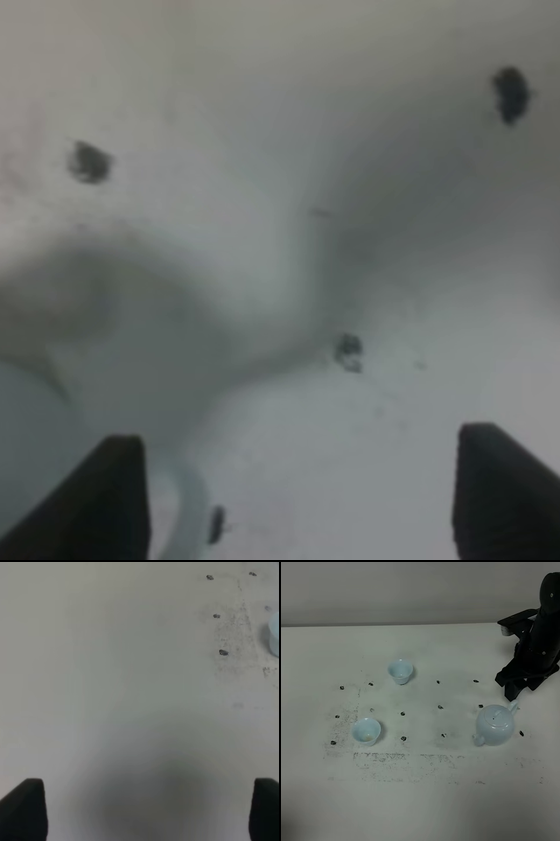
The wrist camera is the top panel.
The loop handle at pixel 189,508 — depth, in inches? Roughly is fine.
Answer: Roughly 8in.
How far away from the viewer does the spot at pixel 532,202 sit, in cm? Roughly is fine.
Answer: About 16cm.
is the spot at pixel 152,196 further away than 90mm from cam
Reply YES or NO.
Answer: YES.
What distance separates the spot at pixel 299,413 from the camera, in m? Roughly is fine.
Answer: It's roughly 0.18m from the lens.
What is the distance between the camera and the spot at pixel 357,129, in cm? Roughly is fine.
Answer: Close to 16cm.
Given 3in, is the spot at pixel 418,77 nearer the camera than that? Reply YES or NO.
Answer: NO.
